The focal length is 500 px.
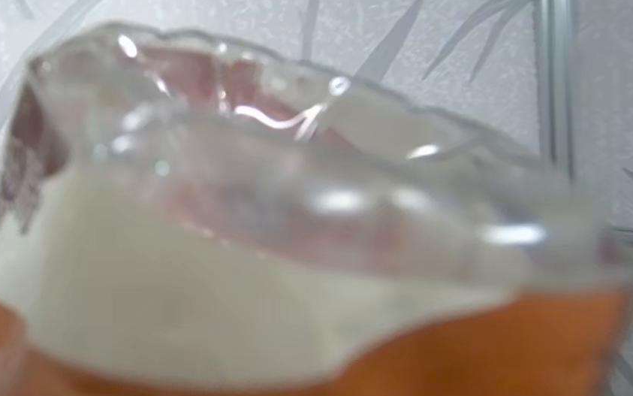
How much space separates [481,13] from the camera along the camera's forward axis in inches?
32.74

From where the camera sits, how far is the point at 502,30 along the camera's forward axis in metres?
0.855

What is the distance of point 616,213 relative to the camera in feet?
2.855

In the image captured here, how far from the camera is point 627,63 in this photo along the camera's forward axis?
2.728ft

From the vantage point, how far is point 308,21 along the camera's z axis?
0.681m

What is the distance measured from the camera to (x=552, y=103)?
890 millimetres

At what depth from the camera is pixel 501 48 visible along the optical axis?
85.6 cm

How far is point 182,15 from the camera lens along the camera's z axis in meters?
0.585

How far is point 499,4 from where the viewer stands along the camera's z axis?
84.8 cm
